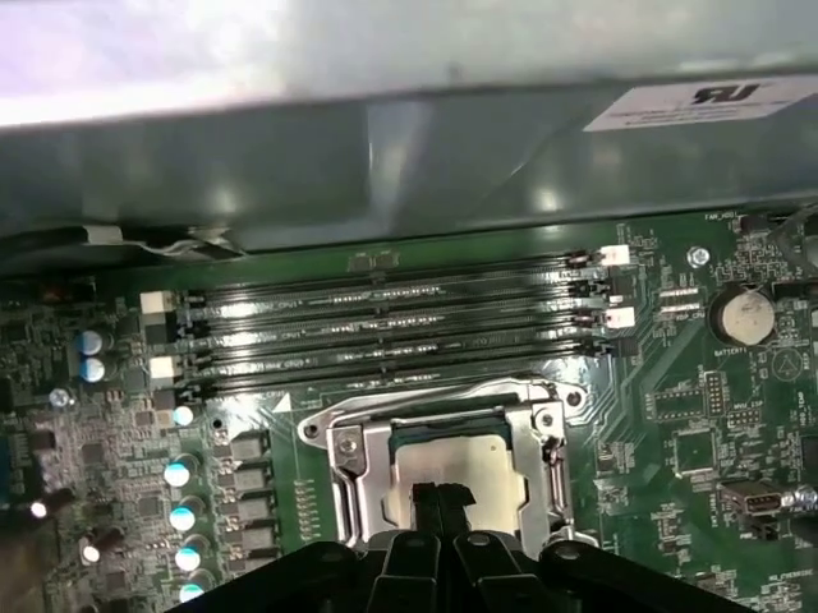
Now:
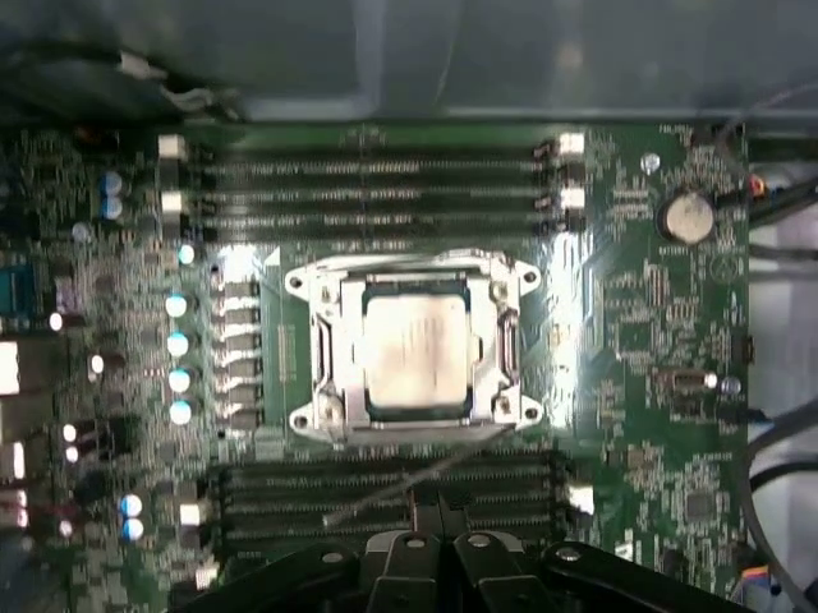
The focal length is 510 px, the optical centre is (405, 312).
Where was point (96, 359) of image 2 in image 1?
[89, 549]
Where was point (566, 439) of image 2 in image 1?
hidden
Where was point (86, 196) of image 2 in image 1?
[62, 353]
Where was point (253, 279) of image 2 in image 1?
[262, 429]
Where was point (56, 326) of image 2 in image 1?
[41, 513]
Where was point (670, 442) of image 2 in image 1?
[742, 564]
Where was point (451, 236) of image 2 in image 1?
[482, 361]
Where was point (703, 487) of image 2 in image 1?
[783, 609]
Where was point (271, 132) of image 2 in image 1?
[268, 263]
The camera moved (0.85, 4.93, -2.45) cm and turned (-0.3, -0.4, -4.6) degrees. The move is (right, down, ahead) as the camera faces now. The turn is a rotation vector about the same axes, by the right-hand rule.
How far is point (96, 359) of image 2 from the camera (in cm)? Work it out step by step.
Same point in image 1: (89, 549)
Lens distortion: small
Without the rotation = (89, 549) rotated by (0.3, 0.4, 4.6) degrees = (77, 519)
Shift in y = 519 - 359 = 160 px
Pixels from centre = 519 - 312 = 207 px
Depth = (focal length * move down - pixels from centre * move ahead) / shift = (510 * 4.93 - 207 * (-2.45)) / 160 = (2514.3 - (-507.15)) / 160 = 3021.45 / 160 = 18.9 cm
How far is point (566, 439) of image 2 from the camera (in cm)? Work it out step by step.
Same point in image 1: hidden, so can't triangulate
Depth ~ 21.1 cm
